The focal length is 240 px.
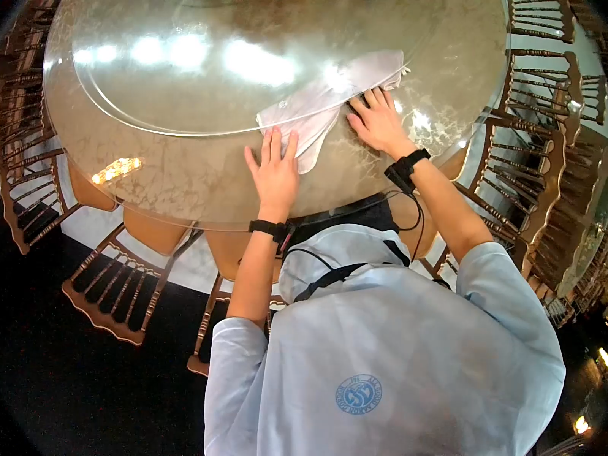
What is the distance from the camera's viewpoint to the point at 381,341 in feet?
0.764

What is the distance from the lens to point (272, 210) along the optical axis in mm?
421

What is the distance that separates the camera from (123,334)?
1.829 feet

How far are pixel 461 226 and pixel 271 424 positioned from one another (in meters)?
0.352

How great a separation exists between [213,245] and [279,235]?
1.816ft

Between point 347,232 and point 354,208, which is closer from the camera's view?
point 347,232

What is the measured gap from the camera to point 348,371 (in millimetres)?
215

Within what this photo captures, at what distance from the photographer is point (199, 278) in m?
1.401

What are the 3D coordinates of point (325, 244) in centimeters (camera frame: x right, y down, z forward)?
(4.6, 3.6, 50.2)

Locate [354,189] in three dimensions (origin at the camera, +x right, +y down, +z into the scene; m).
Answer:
(0.114, -0.087, 0.521)

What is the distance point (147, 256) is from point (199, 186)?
100.1 centimetres

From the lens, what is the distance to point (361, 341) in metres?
0.243

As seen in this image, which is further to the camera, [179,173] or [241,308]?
[179,173]

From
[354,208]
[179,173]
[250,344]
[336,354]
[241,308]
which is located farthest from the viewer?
[354,208]

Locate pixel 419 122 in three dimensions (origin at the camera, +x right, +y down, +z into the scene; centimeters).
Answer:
(26.2, -23.7, 44.7)

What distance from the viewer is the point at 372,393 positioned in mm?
183

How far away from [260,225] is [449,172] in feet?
2.699

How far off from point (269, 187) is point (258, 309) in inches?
8.59

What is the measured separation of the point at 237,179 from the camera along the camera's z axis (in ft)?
1.635

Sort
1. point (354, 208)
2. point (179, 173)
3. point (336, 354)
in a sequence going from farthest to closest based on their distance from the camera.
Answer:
point (354, 208), point (179, 173), point (336, 354)

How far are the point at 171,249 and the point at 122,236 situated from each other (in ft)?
2.090

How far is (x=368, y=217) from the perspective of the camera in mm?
589

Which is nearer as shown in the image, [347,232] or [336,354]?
[336,354]
